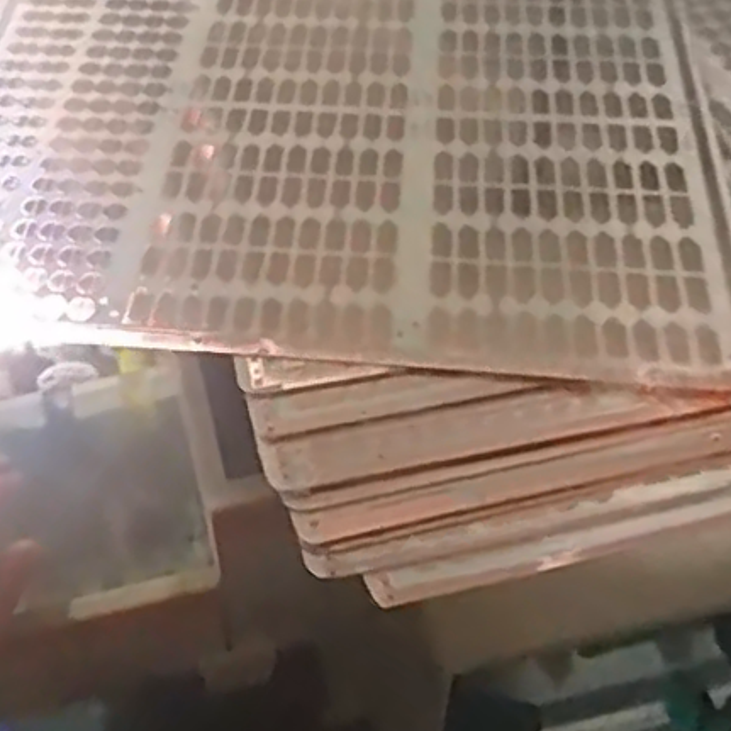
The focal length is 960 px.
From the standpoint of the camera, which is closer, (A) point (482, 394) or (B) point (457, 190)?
(A) point (482, 394)

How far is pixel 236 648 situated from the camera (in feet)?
2.140

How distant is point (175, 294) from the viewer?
364 millimetres

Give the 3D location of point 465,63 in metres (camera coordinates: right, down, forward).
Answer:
(0.046, -0.140, 0.446)

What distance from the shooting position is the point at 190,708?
4.637ft

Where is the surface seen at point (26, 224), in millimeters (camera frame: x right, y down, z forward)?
(-141, -59, 384)

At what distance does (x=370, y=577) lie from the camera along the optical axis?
1.026 ft

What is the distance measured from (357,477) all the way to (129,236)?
0.139 meters

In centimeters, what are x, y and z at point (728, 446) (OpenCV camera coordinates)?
(12.0, 2.6, 34.0)

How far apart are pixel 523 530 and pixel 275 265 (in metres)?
0.136

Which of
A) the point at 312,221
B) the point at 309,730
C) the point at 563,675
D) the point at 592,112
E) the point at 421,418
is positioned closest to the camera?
the point at 421,418

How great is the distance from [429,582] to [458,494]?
31 millimetres

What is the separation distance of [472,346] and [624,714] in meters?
0.520

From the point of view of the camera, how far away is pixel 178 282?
36.7cm

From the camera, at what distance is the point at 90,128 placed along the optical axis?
42.1 centimetres

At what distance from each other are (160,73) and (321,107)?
0.268 feet

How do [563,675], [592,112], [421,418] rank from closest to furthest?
1. [421,418]
2. [592,112]
3. [563,675]

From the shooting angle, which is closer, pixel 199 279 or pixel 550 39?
pixel 199 279

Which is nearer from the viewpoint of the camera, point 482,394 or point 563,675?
point 482,394

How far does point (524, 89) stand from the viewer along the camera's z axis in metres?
0.438

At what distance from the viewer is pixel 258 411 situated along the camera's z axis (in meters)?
0.338

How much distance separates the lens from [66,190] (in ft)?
1.298

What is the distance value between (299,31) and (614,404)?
0.788 feet
